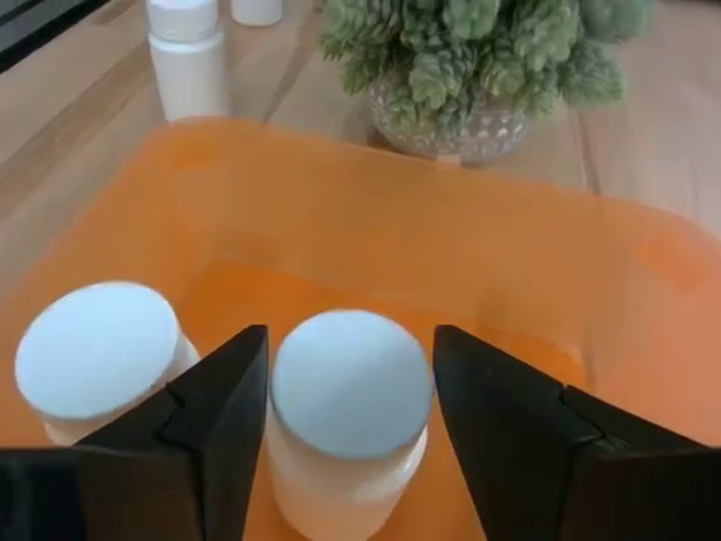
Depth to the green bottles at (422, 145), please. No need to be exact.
I can't tell, because I don't see any green bottles.
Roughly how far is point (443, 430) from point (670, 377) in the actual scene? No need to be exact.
About 8 centimetres.
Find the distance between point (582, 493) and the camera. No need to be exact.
About 6 centimetres.
